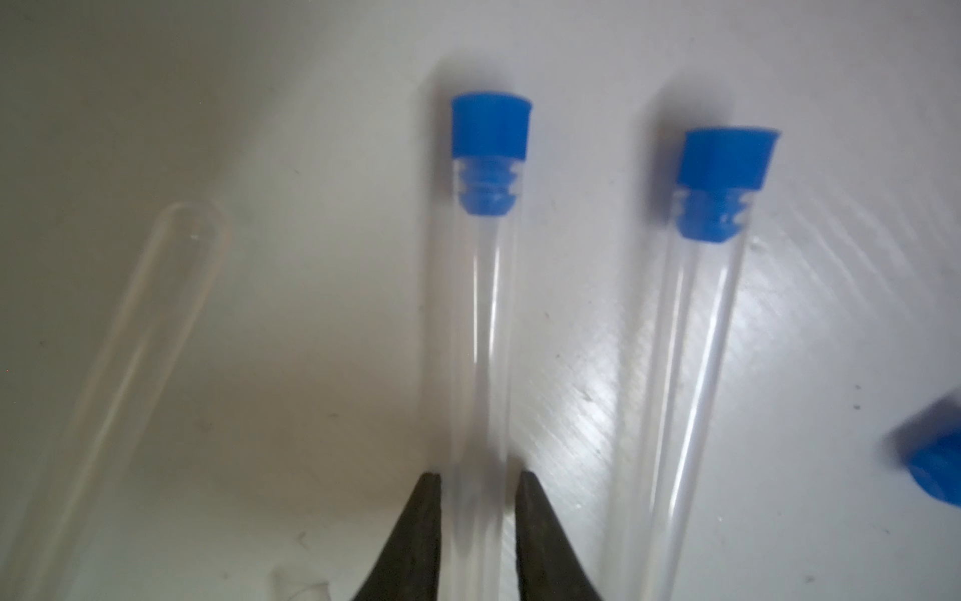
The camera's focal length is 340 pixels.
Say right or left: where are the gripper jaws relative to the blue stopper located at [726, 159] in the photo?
left
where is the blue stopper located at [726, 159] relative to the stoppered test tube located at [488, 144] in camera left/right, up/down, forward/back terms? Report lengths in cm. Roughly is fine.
5 to the right, 0 down and 0 back
